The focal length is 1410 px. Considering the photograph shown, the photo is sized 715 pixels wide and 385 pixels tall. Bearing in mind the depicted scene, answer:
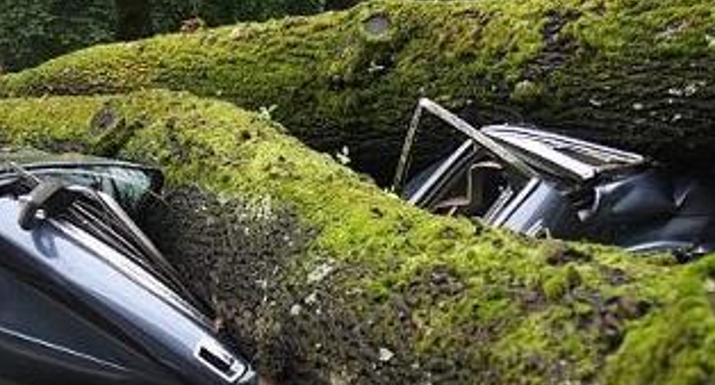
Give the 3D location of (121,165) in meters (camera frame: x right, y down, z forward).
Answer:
(-0.94, -0.11, 5.57)

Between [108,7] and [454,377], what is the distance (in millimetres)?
14954

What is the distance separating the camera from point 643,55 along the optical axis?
4.89m

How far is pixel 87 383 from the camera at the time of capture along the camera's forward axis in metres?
4.59

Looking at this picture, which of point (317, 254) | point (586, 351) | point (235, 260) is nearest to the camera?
point (586, 351)

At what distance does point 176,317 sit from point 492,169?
1.45m

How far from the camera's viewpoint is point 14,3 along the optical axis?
1681cm

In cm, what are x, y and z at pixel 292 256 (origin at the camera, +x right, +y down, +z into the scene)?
(-19, 19, 412)

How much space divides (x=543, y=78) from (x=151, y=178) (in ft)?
5.25

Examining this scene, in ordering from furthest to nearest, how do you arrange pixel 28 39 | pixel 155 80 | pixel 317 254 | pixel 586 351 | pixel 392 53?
1. pixel 28 39
2. pixel 155 80
3. pixel 392 53
4. pixel 317 254
5. pixel 586 351

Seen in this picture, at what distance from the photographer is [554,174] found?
4.95 metres

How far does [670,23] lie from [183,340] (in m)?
1.96

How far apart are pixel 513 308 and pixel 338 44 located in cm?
385

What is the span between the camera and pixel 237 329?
448 centimetres

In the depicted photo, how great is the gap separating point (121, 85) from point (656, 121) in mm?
3514

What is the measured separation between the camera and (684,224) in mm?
5167

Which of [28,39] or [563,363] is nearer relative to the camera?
[563,363]

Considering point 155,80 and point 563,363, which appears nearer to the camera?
point 563,363

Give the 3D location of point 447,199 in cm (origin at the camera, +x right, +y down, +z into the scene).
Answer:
(35, 3, 549)

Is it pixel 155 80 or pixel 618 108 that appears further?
pixel 155 80

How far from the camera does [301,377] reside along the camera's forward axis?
148 inches

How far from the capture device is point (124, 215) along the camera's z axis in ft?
16.7

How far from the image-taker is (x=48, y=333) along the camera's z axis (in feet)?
14.8
